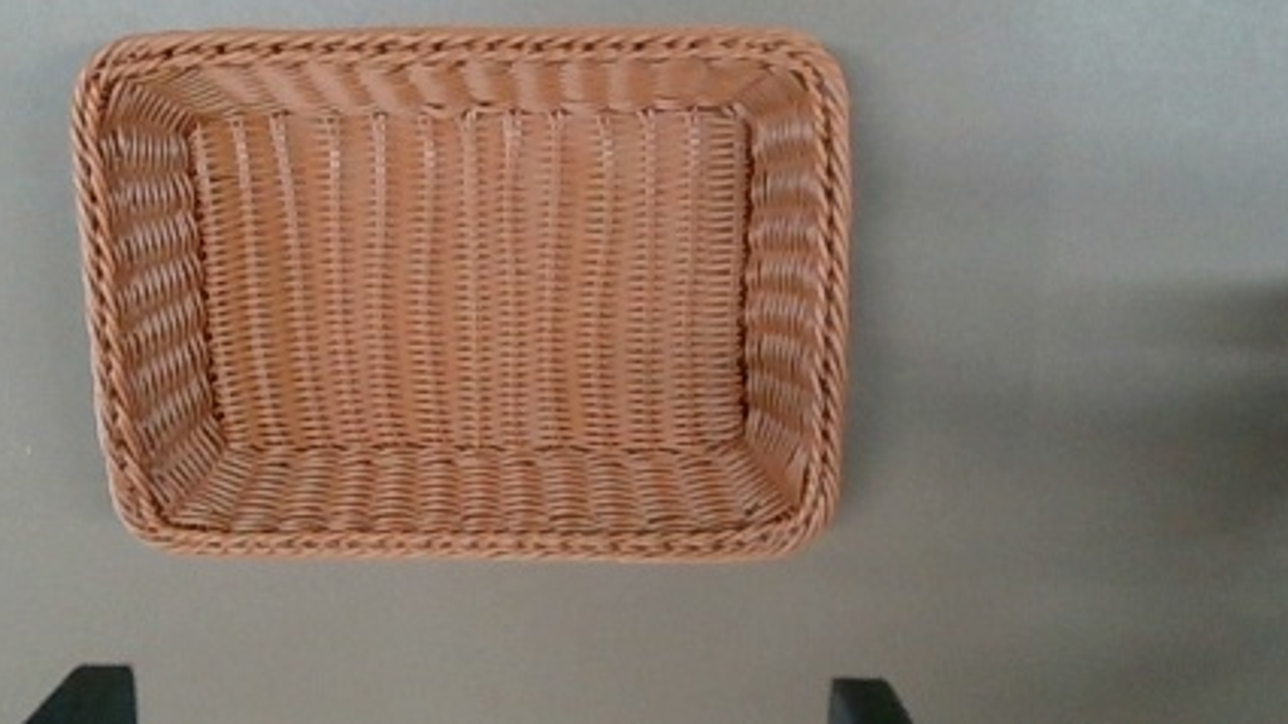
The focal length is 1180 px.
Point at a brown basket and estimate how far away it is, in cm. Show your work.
Location: (471, 292)
Edge pixels: (89, 295), (844, 295)
Apparent size = 844 − 89 = 755 px
True size ≈ 34.4 cm
Depth = focal length × true size / apparent size = 1180 × 34.4 / 755 = 53.8 cm
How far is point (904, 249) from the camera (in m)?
0.59
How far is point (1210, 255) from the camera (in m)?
0.59
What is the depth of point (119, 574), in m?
0.63
